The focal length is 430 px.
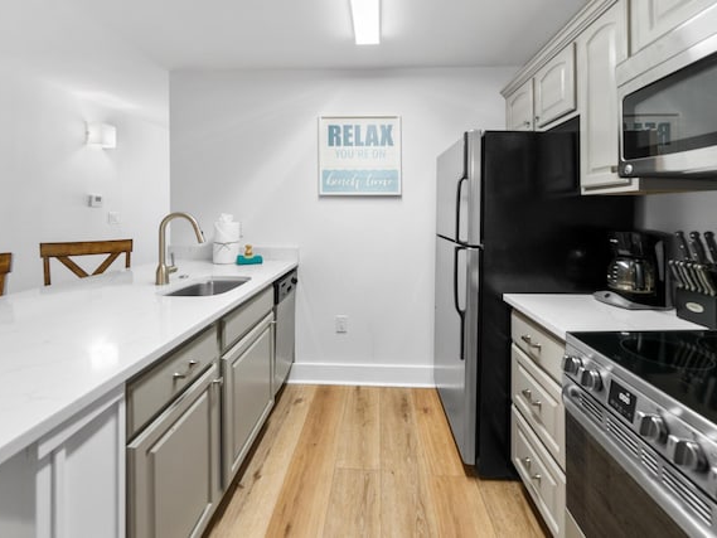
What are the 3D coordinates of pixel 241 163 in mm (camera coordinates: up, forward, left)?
(792, 3219, 875)

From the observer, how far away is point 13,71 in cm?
288

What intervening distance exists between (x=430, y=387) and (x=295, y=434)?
1139mm

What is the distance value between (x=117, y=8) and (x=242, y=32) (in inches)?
26.1

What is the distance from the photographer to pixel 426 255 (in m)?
3.16

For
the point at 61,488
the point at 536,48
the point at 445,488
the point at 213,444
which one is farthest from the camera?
the point at 536,48

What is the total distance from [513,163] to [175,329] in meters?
1.55

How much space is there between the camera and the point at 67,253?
7.74ft

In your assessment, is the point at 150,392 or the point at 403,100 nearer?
the point at 150,392

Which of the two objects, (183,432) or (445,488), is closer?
(183,432)

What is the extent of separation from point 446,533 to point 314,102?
2.79 metres

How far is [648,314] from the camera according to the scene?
1624 millimetres

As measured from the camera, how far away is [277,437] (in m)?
2.40

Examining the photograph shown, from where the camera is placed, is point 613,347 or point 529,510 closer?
point 613,347

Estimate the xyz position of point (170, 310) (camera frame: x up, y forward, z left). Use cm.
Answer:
(-14, 149, 65)

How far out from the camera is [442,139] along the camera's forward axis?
3089 mm

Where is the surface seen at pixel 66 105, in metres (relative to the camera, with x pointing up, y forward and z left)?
(1.30, 3.43, 2.32)

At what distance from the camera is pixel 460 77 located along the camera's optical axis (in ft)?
10.1

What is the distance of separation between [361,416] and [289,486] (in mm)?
789

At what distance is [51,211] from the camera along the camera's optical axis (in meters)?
3.29

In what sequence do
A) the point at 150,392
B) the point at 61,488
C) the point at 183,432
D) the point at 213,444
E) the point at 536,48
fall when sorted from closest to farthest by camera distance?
1. the point at 61,488
2. the point at 150,392
3. the point at 183,432
4. the point at 213,444
5. the point at 536,48

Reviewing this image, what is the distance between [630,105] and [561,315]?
736 mm

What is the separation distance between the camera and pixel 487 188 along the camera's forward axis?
194cm
